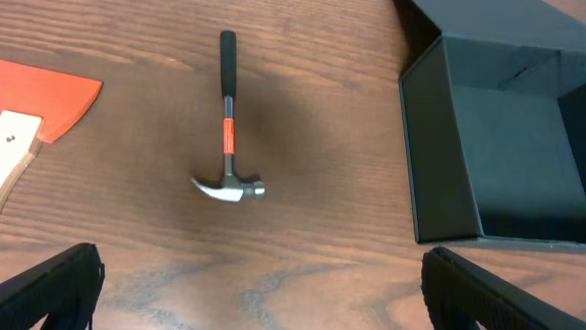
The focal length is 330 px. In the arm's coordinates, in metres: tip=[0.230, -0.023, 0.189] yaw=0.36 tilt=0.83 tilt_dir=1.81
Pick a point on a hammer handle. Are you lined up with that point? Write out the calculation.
Hammer handle: at (227, 36)
Spot straight below the gripper: (230, 271)
Error right in the picture ≈ -0.014 m
Error up in the picture ≈ 0.236 m
Picture right, in the arm's axes = (cos(yaw), sin(yaw)) = (cos(0.36), sin(0.36)) = (0.936, 0.352)
Picture up, in the arm's axes = (-sin(yaw), cos(yaw)) = (-0.352, 0.936)
Move = error right × picture right + error up × picture up = -0.014 × (0.936, 0.352) + 0.236 × (-0.352, 0.936) = (-0.096, 0.216) m
New position = tip + move = (0.230, -0.023) + (-0.096, 0.216) = (0.134, 0.193) m
Distance to move = √((-0.096)² + 0.216²) = 0.236 m
Lined up (within 0.02 m)? 0.236 ≥ 0.02, so no
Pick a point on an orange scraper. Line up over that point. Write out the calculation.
Orange scraper: at (40, 100)
Spot straight below the gripper: (230, 271)
Error right in the picture ≈ -0.181 m
Error up in the picture ≈ 0.145 m
Picture right, in the arm's axes = (cos(yaw), sin(yaw)) = (cos(0.36), sin(0.36)) = (0.936, 0.352)
Picture up, in the arm's axes = (-sin(yaw), cos(yaw)) = (-0.352, 0.936)
Move = error right × picture right + error up × picture up = -0.181 × (0.936, 0.352) + 0.145 × (-0.352, 0.936) = (-0.220, 0.072) m
New position = tip + move = (0.230, -0.023) + (-0.220, 0.072) = (0.010, 0.049) m
Distance to move = √((-0.220)² + 0.072²) = 0.231 m
Lined up already (within 0.02 m)? 0.231 ≥ 0.02, so no
